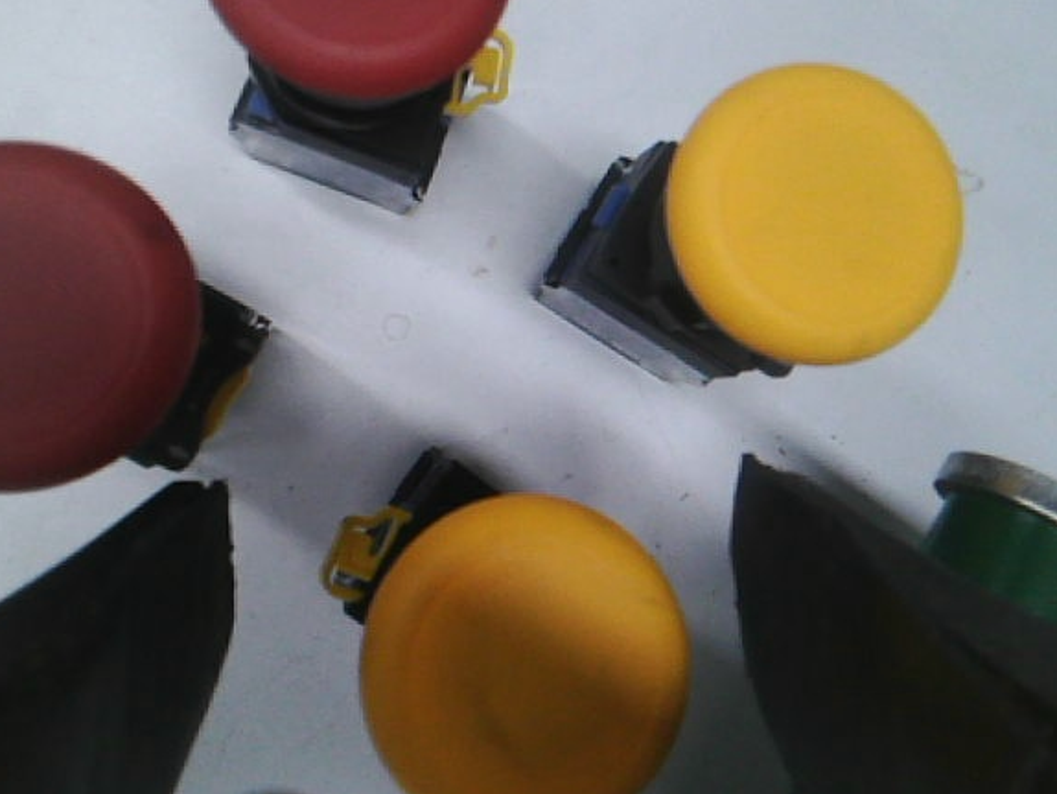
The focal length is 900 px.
The 3D distance between the red-capped button at pixel (46, 295) and the yellow button at pixel (816, 201) comes to 9.1 cm.
In reality, the yellow button at pixel (816, 201) is 3.7 cm wide.
